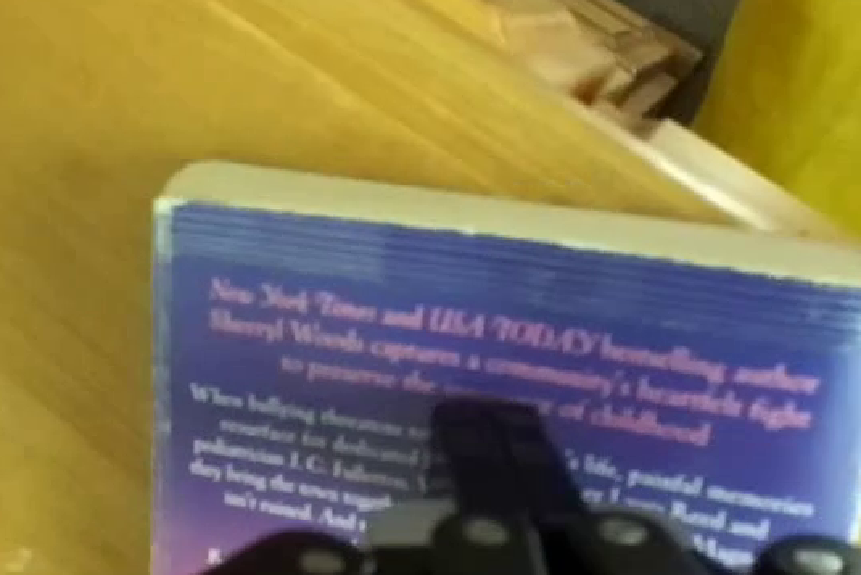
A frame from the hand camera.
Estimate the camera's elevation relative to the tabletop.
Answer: 19.0 cm
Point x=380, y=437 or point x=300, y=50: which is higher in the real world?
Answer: Point x=380, y=437
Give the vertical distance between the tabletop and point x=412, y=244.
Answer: 2.9 cm
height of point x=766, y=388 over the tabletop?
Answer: 2.4 cm
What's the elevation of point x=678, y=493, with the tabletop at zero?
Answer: 2.4 cm
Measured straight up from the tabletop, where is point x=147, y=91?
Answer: 0.0 cm
